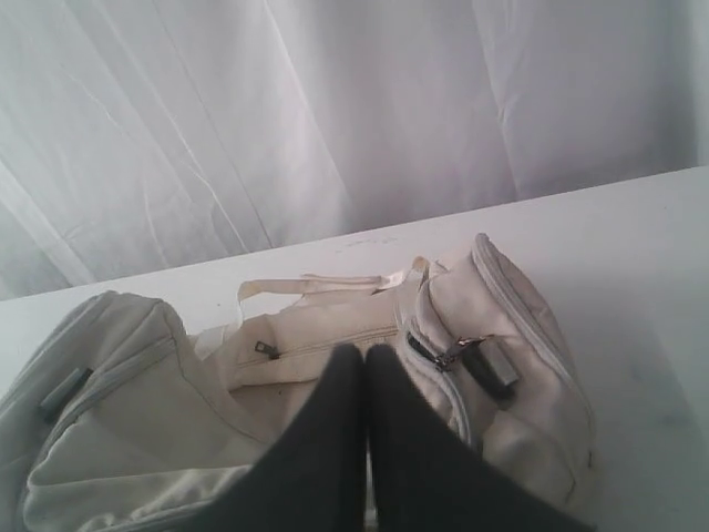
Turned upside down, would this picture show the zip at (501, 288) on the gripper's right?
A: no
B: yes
A

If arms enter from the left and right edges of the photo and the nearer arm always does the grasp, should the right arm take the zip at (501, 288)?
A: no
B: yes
B

